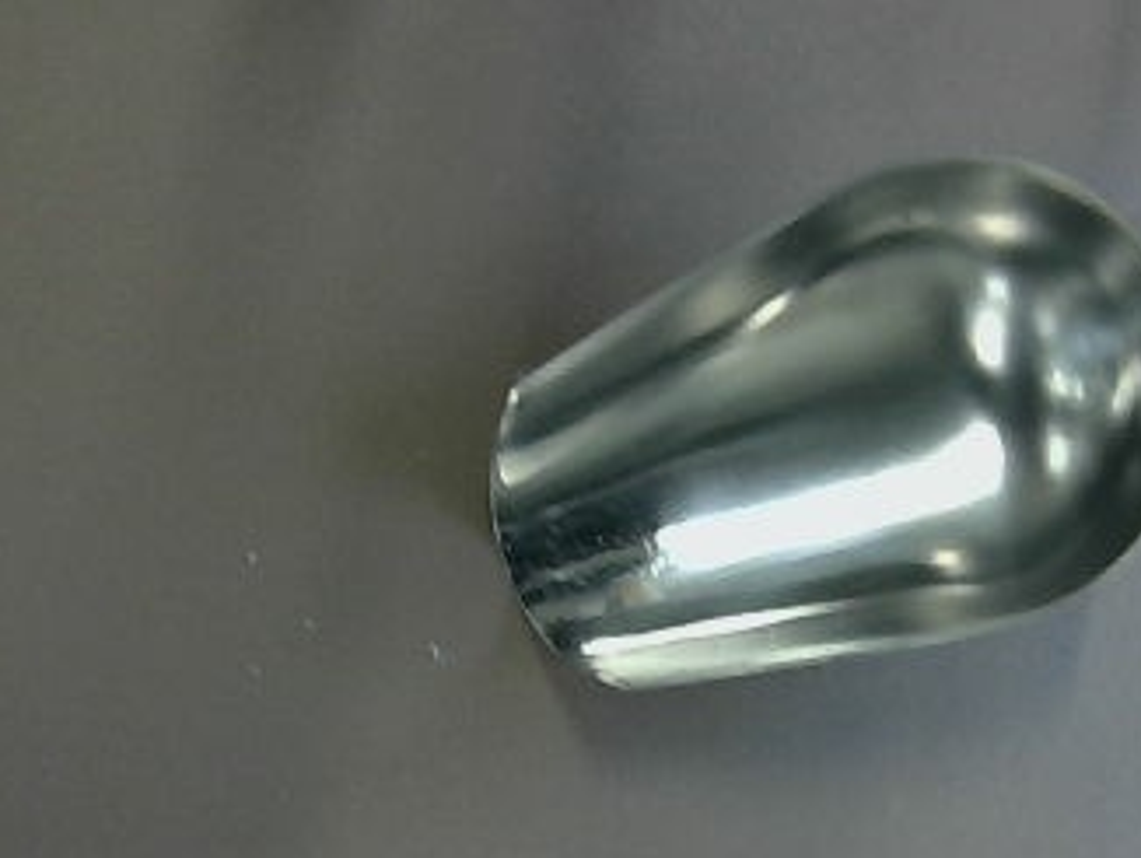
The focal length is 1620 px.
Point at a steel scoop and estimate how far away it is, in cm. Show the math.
Position in the image: (880, 436)
Edges: (938, 162), (1139, 535)
Size in the image = sqrt((1139 - 938)^2 + (535 - 162)^2) = 424 px
True size: about 8.8 cm
Depth = focal length * true size / size in the image = 1620 * 8.8 / 424 = 33.6 cm
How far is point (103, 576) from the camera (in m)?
0.346
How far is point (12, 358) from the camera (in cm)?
34.9
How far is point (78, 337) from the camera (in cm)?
35.2
